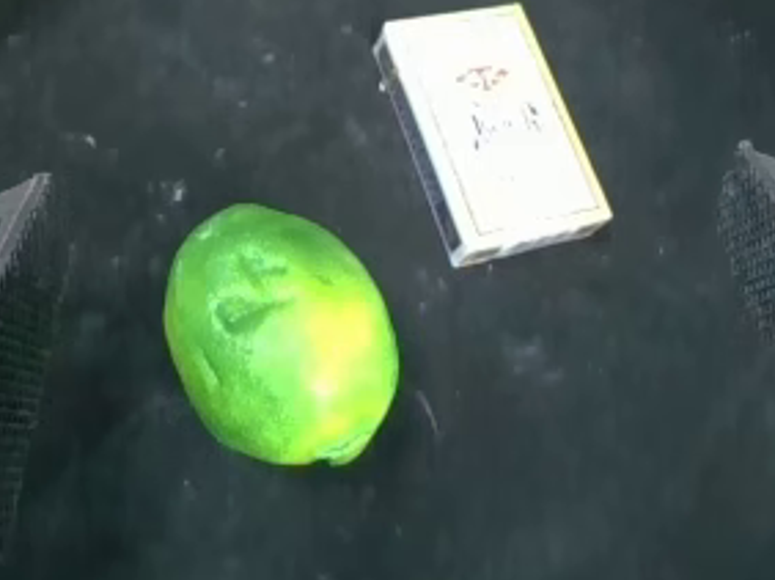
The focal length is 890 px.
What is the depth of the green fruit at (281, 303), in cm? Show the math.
Actual span ≈ 7.3 cm
Opposite edges: (281, 213), (281, 465)
Span in pixels = 465 − 213 = 252 px
Distance = focal length × actual span / span in pixels = 890 × 7.3 / 252 = 25.8 cm
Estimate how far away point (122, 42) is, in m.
0.332
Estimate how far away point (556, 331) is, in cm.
32.8
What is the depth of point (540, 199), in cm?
32.9
